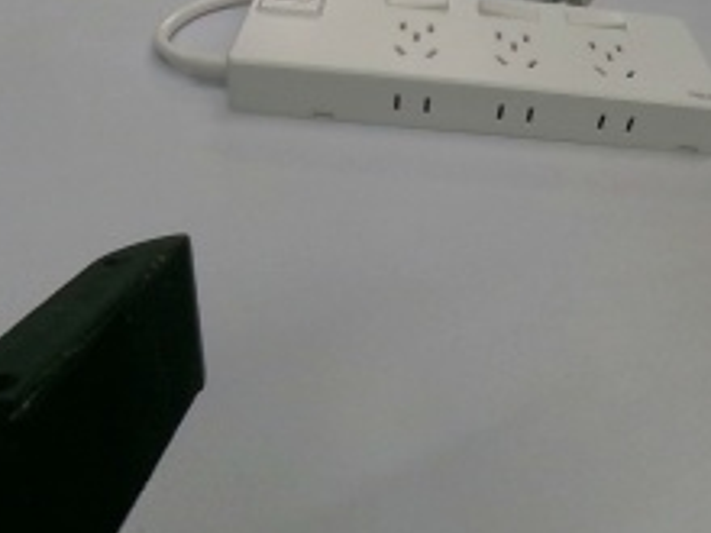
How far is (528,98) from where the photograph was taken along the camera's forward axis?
282 mm

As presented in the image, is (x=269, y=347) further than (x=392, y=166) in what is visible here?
No

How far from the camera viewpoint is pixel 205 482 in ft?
0.597

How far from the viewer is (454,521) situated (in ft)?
0.576

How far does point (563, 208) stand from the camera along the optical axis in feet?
0.862

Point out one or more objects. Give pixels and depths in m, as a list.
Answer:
- strip (476, 69): 0.286 m

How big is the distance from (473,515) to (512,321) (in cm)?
6.7

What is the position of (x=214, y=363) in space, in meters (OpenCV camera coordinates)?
(-0.040, 0.028, 0.208)

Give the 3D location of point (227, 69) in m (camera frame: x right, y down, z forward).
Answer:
(-0.052, -0.081, 0.288)

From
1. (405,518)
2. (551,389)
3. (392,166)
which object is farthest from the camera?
(392,166)

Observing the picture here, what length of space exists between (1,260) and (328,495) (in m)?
0.133

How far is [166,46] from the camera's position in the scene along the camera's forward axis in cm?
31.7

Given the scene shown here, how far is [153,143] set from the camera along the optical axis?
0.921 ft

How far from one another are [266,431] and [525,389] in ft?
0.244

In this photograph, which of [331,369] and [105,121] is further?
[105,121]

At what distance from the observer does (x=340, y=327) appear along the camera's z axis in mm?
218

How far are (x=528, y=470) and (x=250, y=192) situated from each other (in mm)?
140

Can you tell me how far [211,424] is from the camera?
7.62 inches
